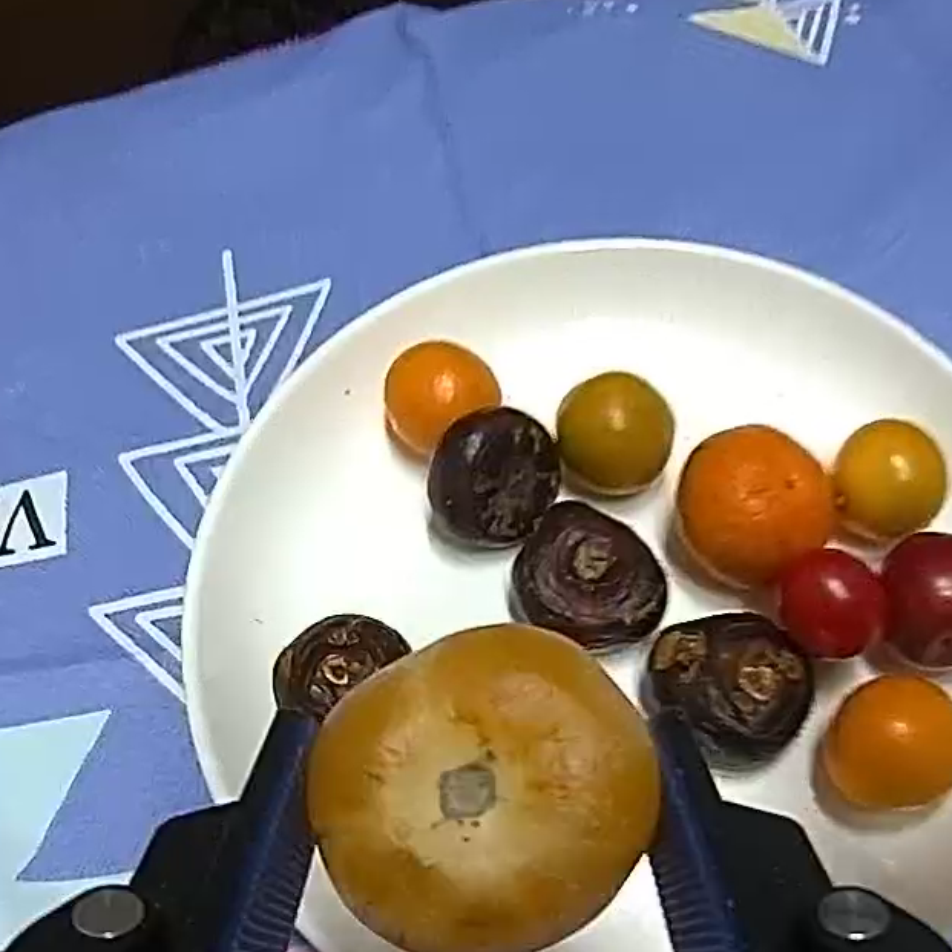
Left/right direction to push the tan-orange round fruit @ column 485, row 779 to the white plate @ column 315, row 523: left.
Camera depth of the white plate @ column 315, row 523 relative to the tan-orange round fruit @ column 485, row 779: farther.
